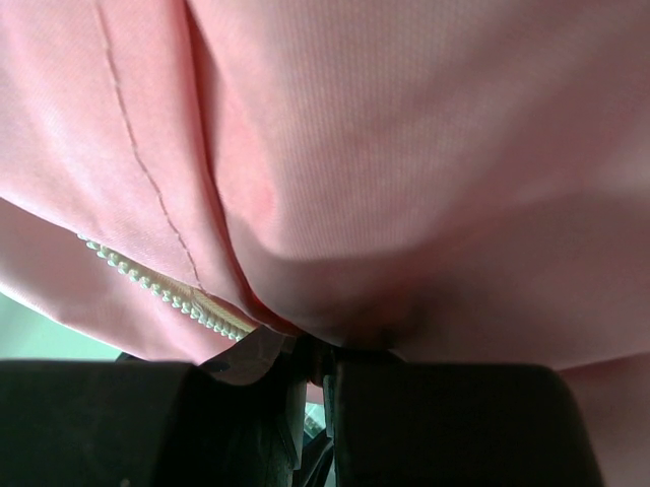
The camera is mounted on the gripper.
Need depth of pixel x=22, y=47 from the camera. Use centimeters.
6.7 cm

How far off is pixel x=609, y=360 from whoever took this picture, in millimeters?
86 mm

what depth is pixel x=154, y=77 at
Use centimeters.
6.3 cm

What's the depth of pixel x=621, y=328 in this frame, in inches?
3.1 in

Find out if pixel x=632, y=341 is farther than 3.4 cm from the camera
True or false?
true

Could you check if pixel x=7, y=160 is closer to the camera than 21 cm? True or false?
true

